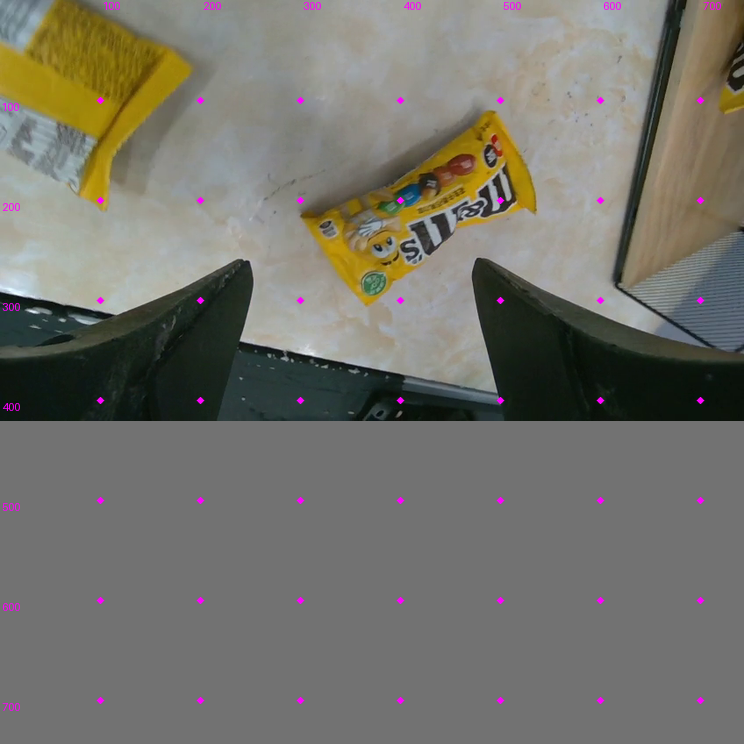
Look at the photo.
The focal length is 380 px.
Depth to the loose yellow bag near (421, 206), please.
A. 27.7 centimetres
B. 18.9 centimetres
B
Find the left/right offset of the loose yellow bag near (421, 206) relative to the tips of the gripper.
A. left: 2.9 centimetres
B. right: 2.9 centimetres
B
